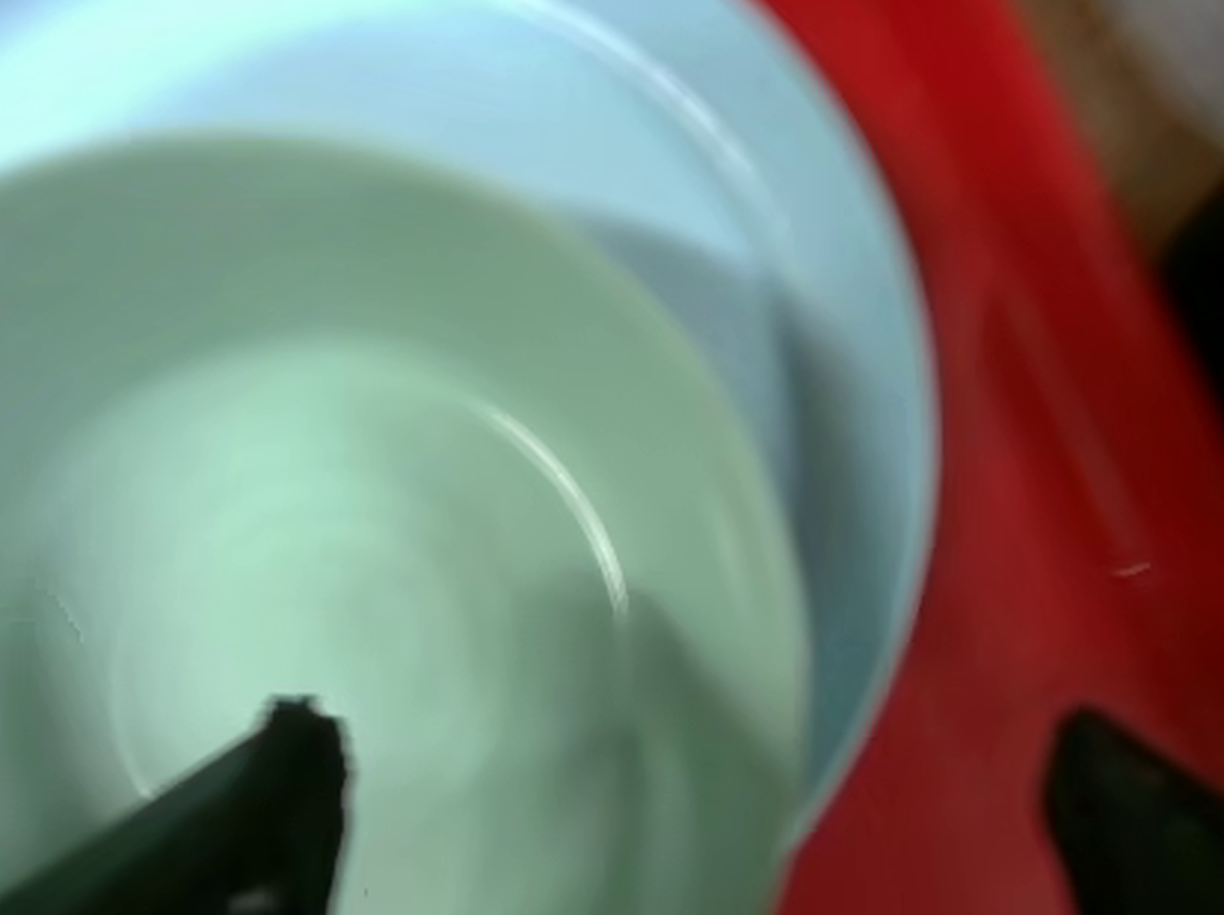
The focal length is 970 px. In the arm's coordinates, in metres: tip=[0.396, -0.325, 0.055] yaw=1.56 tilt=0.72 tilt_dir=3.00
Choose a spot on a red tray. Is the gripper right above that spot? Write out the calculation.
Red tray: at (1118, 599)
Going straight down, the gripper lands at: (658, 732)
Gap right in the picture ~ 0.079 m
Gap up in the picture ~ 0.021 m
Picture right, in the arm's axes = (cos(yaw), sin(yaw)) = (cos(1.56), sin(1.56)) = (0.011, 1.000)
Picture up, in the arm's axes = (-sin(yaw), cos(yaw)) = (-1.000, 0.011)
Move = gap right * picture right + gap up * picture up = 0.079 * (0.011, 1.000) + 0.021 * (-1.000, 0.011) = (-0.020, 0.079) m
Target = tip + move = (0.396, -0.325) + (-0.020, 0.079) = (0.376, -0.246) m
Distance to move = sqrt((-0.020)**2 + 0.079**2) = 0.081 m
Lined up (within 0.02 m)? 0.081 >= 0.02, so no
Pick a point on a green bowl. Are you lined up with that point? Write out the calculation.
Green bowl: at (241, 430)
Going straight down, the gripper lands at: (658, 732)
Gap right in the picture ~ -0.063 m
Gap up in the picture ~ 0.042 m
Picture right, in the arm's axes = (cos(yaw), sin(yaw)) = (cos(1.56), sin(1.56)) = (0.011, 1.000)
Picture up, in the arm's axes = (-sin(yaw), cos(yaw)) = (-1.000, 0.011)
Move = gap right * picture right + gap up * picture up = -0.063 * (0.011, 1.000) + 0.042 * (-1.000, 0.011) = (-0.043, -0.063) m
Target = tip + move = (0.396, -0.325) + (-0.043, -0.063) = (0.353, -0.388) m
Distance to move = sqrt((-0.043)**2 + (-0.063)**2) = 0.076 m
Lined up (within 0.02 m)? 0.076 >= 0.02, so no
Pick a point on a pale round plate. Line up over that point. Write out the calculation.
Pale round plate: at (484, 28)
Going straight down, the gripper lands at: (658, 732)
Gap right in the picture ~ -0.031 m
Gap up in the picture ~ 0.112 m
Picture right, in the arm's axes = (cos(yaw), sin(yaw)) = (cos(1.56), sin(1.56)) = (0.011, 1.000)
Picture up, in the arm's axes = (-sin(yaw), cos(yaw)) = (-1.000, 0.011)
Move = gap right * picture right + gap up * picture up = -0.031 * (0.011, 1.000) + 0.112 * (-1.000, 0.011) = (-0.112, -0.030) m
Target = tip + move = (0.396, -0.325) + (-0.112, -0.030) = (0.284, -0.355) m
Distance to move = sqrt((-0.112)**2 + (-0.030)**2) = 0.116 m
Already lined up (within 0.02 m)? 0.116 >= 0.02, so no
